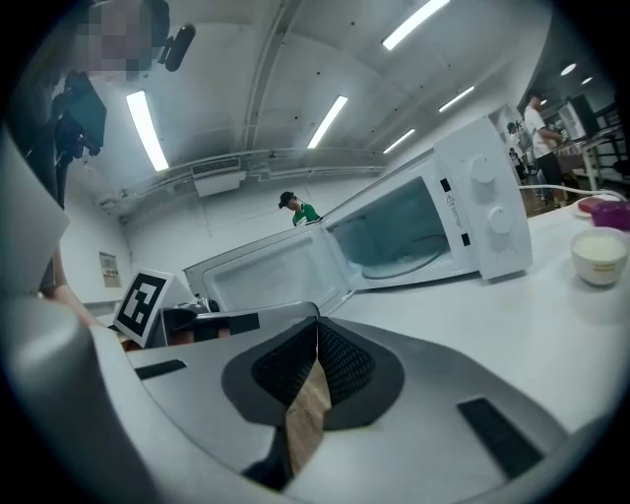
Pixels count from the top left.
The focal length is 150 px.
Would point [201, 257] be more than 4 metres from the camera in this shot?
no
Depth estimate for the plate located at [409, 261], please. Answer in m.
The camera is 0.348 metres from the plate located at [409, 261].
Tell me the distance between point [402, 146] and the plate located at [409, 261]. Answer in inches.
About 222.9 inches apart.
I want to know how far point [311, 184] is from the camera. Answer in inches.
Point [311, 184] sits about 151.3 inches away.
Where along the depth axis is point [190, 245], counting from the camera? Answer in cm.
It's about 236.0 centimetres away.
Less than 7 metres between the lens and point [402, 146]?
yes
